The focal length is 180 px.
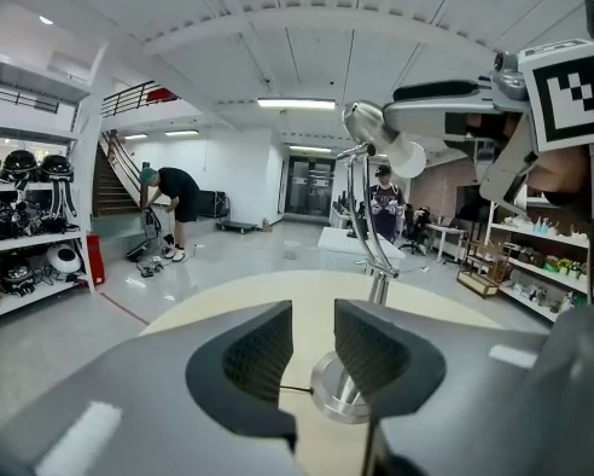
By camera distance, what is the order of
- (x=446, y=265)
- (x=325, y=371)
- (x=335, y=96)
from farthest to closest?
(x=446, y=265) > (x=335, y=96) > (x=325, y=371)

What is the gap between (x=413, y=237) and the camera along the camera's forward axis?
383.8 centimetres

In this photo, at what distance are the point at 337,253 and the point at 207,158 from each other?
4879mm

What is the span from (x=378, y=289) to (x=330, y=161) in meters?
5.299

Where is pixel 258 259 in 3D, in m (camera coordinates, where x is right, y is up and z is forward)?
(-0.639, -0.360, 3.059)

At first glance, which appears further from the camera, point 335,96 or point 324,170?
point 324,170

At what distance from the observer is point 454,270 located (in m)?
2.918

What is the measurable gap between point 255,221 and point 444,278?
4.530 m

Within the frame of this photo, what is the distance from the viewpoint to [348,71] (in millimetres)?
1850

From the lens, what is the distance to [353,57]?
60.35 inches

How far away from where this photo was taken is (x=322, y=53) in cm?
156.3

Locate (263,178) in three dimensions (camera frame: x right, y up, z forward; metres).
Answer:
(-0.906, 1.581, 4.644)

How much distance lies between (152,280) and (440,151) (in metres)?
6.789

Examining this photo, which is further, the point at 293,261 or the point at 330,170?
the point at 330,170

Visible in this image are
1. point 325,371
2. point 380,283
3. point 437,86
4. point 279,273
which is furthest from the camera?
point 279,273

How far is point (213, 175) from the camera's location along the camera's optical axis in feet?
15.255

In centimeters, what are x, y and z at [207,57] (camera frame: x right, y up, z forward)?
(-136.2, 248.4, 169.6)

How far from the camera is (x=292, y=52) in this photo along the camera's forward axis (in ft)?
5.277

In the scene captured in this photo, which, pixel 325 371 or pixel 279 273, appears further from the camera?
pixel 279 273

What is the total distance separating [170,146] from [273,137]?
310.6cm

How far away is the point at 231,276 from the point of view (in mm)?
2335

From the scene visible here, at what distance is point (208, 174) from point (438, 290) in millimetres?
5738

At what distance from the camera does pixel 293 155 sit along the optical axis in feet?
16.066
